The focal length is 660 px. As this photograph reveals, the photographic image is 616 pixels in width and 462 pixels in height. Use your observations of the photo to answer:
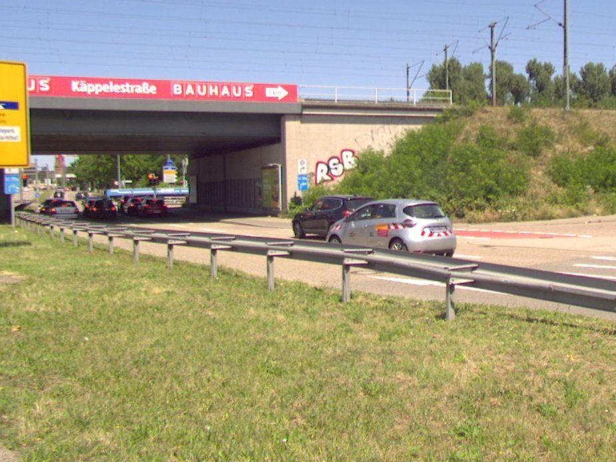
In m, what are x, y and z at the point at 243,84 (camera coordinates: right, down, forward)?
(-3.65, -8.26, 39.29)

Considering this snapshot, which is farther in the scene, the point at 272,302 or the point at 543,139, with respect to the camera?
the point at 543,139

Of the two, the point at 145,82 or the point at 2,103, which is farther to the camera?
the point at 145,82

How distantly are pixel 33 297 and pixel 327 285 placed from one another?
15.0ft

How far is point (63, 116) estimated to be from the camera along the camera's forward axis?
39394 mm

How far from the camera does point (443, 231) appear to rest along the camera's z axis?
1501cm

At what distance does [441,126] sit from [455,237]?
23.8m

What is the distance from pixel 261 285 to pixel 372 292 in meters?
1.99

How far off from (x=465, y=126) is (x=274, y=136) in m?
11.9

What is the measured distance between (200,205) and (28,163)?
4235cm

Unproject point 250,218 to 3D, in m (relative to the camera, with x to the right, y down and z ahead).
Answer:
(-3.66, -0.80, 45.01)

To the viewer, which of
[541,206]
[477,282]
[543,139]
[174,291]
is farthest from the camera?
[543,139]

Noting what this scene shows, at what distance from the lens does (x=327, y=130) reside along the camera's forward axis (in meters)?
40.6

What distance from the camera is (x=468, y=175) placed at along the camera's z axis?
3456cm

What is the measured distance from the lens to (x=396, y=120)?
4150cm

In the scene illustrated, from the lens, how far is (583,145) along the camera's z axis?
39.1 m

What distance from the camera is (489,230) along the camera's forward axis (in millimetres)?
28165

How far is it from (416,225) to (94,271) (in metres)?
6.84

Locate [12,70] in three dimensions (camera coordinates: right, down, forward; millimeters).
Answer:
(-8415, -4538, 20661)

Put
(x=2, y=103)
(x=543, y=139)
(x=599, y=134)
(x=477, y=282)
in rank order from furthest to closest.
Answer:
(x=599, y=134) > (x=543, y=139) > (x=2, y=103) > (x=477, y=282)

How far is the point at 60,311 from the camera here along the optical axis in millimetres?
9433

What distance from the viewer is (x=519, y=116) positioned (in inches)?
1570
